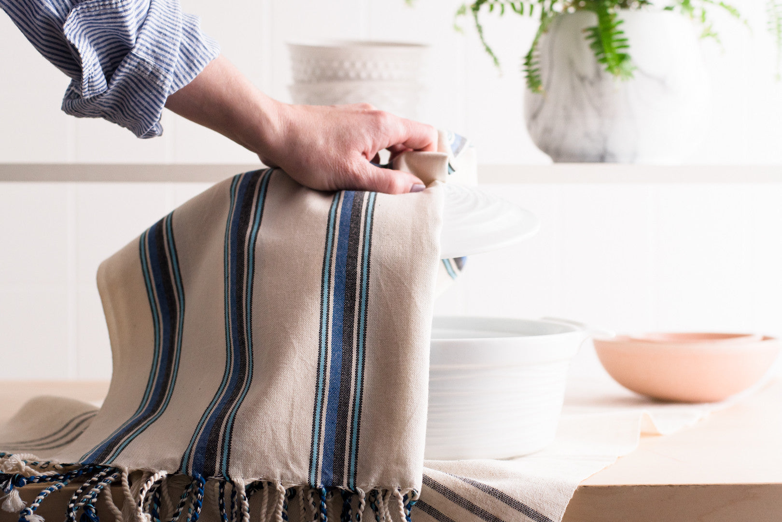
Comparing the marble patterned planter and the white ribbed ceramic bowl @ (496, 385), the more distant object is the marble patterned planter.
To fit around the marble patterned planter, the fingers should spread 0.207 m.
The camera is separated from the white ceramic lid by 0.874 m.
